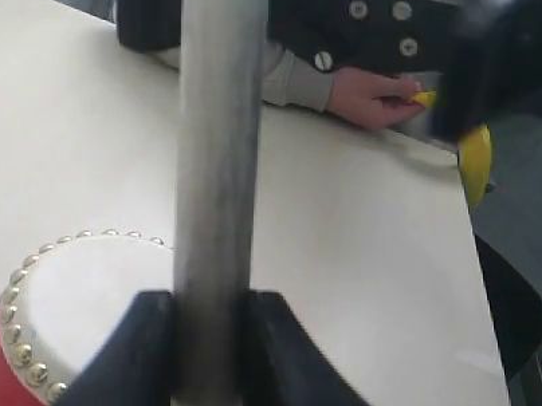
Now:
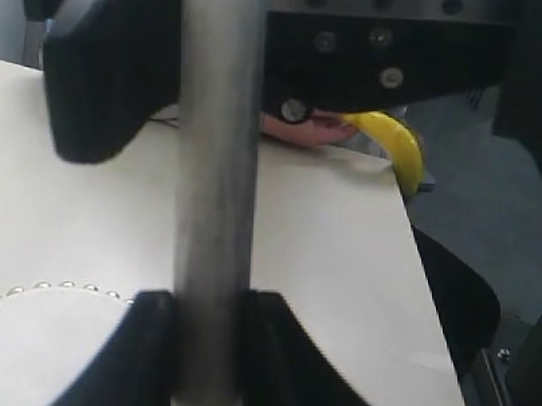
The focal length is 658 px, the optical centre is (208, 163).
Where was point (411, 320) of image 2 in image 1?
[464, 318]
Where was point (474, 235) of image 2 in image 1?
[524, 242]
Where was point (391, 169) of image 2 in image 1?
[456, 166]
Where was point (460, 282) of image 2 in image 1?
[510, 287]
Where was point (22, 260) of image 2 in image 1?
[84, 207]
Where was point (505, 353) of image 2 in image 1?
out of view
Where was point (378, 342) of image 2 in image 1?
[429, 335]
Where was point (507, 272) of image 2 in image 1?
out of view
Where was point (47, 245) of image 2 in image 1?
[109, 196]
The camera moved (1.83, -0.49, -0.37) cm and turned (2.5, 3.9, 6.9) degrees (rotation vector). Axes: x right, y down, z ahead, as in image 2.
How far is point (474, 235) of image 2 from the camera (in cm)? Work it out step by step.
In image 1: (524, 242)
Lens distortion: small
With the camera's turn undone = (524, 242) rotated by (-2.5, -3.9, -6.9) degrees = (481, 233)
Parallax in x = 481 - 474 = 7 px, too small to triangulate
Depth ≈ 250.5 cm
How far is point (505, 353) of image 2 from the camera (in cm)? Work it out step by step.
In image 1: out of view, so can't triangulate
Depth ≈ 53.4 cm
